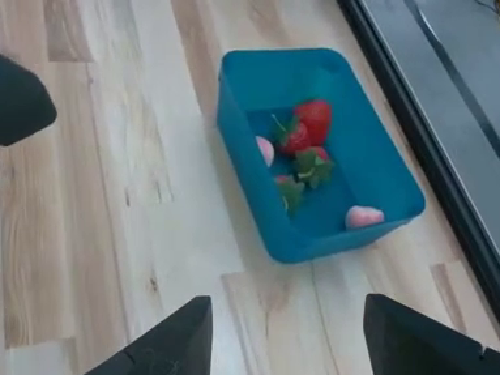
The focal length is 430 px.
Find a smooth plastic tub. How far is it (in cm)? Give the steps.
Position in the image: (269, 79)
Endpoints: (237, 172), (378, 116)
Apparent span = √((378 − 237)² + (172 − 116)²) = 152 px
Actual span ≈ 13.4 cm
Depth = focal length × actual span / apparent span = 430 × 13.4 / 152 = 37.9 cm
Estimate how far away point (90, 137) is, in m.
0.365
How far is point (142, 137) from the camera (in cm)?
37.9
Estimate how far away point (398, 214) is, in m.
0.365
